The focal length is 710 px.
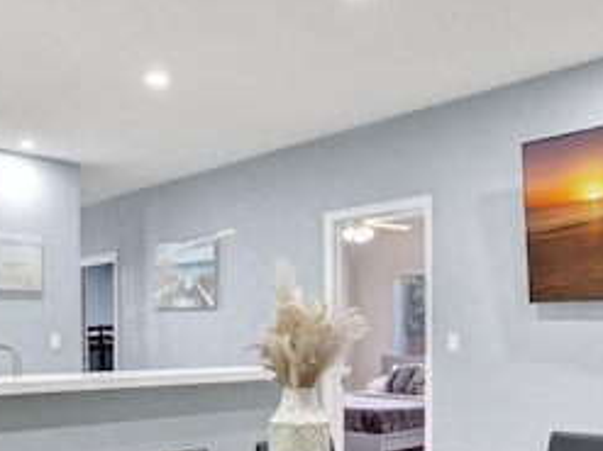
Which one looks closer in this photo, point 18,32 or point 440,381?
point 18,32

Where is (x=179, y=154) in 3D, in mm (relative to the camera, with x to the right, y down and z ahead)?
(-931, -504, 5457)

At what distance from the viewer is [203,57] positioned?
3.57 metres

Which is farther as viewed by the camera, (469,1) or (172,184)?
(172,184)

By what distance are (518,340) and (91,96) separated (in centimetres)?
272

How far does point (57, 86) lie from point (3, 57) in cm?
43

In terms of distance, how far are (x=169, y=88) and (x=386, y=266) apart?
200 inches

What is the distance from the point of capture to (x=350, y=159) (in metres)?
4.90

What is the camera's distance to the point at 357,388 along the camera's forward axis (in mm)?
8135

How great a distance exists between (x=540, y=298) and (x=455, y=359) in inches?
25.3

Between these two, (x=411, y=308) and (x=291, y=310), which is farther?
(x=411, y=308)

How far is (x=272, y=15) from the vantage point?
3149 millimetres

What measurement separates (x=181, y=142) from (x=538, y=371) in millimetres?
2865

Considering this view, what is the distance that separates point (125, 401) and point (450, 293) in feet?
6.85

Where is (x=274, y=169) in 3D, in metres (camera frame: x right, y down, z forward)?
(-0.21, -0.39, 5.44)

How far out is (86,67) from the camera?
3632 mm

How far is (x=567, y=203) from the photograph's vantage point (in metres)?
3.69

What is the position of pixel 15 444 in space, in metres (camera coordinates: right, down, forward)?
(-1.09, 0.84, 2.55)

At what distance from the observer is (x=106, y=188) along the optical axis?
6.47 metres

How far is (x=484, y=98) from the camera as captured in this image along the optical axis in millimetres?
4206

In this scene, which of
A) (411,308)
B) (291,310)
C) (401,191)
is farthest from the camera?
(411,308)

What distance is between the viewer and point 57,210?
17.3 ft

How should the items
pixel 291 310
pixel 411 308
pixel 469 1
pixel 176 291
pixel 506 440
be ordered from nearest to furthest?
pixel 291 310 < pixel 469 1 < pixel 506 440 < pixel 176 291 < pixel 411 308
